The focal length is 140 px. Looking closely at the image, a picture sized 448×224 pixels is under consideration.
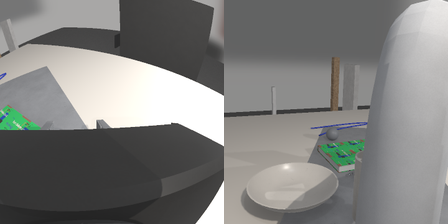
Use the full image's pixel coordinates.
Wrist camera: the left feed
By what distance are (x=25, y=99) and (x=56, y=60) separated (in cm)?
20.2

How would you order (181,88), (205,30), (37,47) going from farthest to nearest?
(205,30) → (37,47) → (181,88)

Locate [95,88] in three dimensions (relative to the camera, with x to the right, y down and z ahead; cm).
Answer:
(-3.6, -5.4, 30.1)

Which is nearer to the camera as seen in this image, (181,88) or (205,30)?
(181,88)

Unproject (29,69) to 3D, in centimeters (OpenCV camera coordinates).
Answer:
(-26.2, -14.0, 36.7)

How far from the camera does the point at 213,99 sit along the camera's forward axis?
0.305 metres

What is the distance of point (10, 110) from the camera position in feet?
0.707

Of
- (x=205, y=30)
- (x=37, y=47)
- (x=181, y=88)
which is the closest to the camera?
(x=181, y=88)

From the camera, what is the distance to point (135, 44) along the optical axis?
1.258 meters

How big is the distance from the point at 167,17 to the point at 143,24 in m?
0.248

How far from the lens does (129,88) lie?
1.001 ft

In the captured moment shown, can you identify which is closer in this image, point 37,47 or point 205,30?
point 37,47

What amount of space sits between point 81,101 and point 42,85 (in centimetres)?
12.7

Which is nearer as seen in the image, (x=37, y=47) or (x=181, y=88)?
(x=181, y=88)

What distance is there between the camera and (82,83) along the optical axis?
1.022ft

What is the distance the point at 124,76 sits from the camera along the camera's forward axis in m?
0.339

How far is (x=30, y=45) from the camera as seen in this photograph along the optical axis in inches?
22.74

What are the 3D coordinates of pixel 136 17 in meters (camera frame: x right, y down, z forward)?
(0.280, -0.863, 1.054)

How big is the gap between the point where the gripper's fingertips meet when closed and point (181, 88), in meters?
0.292

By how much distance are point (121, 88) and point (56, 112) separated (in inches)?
5.89

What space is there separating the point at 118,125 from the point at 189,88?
0.780 feet

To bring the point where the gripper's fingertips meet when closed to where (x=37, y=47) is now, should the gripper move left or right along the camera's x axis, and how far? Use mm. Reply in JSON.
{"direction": "left", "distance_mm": 297}

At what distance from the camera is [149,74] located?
14.04 inches

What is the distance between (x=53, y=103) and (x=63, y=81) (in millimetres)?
81

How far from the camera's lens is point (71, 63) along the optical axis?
387 mm

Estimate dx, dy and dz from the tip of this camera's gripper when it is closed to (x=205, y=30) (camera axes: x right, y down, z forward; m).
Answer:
(0.876, -0.666, 0.679)
